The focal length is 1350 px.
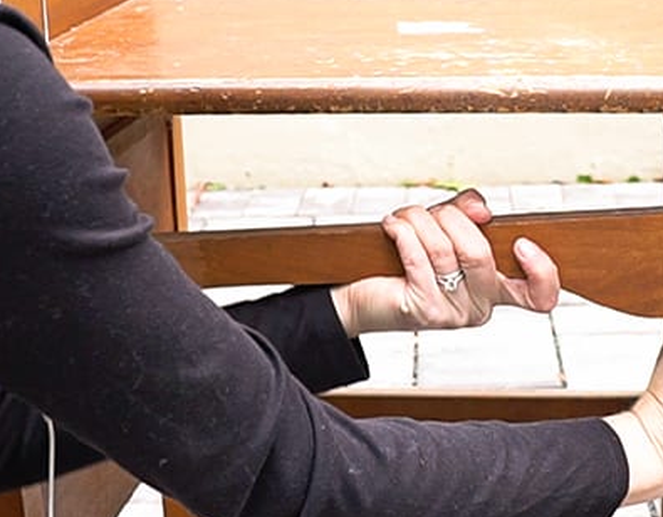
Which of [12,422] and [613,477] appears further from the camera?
[12,422]

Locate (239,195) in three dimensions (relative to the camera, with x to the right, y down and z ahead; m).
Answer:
(-0.32, -0.22, 4.78)

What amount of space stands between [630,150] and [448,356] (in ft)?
5.83

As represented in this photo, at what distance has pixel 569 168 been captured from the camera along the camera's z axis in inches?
187

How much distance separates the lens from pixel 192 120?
15.7 ft

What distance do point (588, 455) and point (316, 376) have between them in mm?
340

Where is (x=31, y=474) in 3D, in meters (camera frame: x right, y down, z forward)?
(-0.31, 0.22, 1.44)

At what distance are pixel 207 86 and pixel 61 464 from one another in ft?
1.55

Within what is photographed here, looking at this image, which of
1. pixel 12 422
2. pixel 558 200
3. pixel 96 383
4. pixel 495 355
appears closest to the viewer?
pixel 96 383

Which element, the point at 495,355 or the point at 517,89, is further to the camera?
the point at 495,355

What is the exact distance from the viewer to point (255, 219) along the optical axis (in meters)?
4.43

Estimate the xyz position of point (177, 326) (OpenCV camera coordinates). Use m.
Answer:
(-0.11, 0.05, 0.94)

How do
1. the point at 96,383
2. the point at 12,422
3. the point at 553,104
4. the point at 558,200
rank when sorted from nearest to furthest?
the point at 96,383 → the point at 553,104 → the point at 12,422 → the point at 558,200

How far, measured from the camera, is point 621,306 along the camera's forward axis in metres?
1.28

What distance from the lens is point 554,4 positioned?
166 centimetres

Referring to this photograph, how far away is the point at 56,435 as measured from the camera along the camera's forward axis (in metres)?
1.42

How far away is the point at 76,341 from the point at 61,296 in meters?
0.04

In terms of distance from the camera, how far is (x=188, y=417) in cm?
97

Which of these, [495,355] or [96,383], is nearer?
[96,383]

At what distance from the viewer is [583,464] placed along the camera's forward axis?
45.5 inches

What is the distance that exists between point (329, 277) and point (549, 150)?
3.56 m

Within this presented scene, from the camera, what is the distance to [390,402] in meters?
1.93

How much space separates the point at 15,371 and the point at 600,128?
3.96 m
